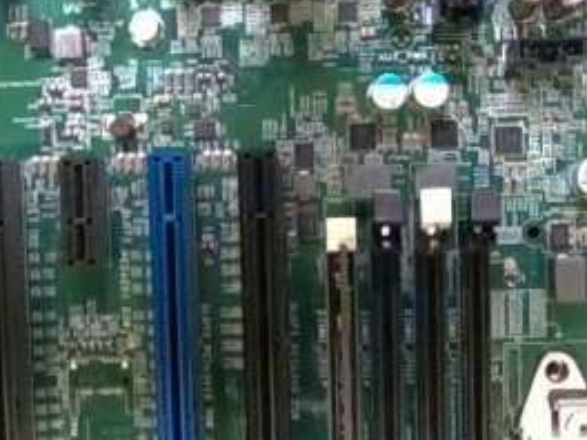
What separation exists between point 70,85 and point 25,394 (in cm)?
7.4

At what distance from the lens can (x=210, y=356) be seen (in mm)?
208

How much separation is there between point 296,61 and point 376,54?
1.9cm

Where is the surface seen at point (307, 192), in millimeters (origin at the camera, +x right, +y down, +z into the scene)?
(3, -6, 204)

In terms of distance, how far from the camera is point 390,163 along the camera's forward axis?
20.6 centimetres

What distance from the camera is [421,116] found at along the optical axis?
0.673ft

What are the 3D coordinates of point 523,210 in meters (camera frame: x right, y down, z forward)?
(0.054, -0.002, 0.204)

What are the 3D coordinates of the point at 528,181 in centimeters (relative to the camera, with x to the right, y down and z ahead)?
(5.5, -0.9, 20.4)

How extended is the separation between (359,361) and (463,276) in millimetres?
31

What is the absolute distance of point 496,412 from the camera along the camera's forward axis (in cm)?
20.5

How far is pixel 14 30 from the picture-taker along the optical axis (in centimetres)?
20.8

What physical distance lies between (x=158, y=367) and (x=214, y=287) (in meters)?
0.023

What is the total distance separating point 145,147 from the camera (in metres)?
0.208

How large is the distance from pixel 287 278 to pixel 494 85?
0.216 feet

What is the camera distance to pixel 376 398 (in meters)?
0.203

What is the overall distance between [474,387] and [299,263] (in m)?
0.050

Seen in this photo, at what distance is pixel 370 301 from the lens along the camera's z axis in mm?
203

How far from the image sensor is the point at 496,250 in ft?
0.671
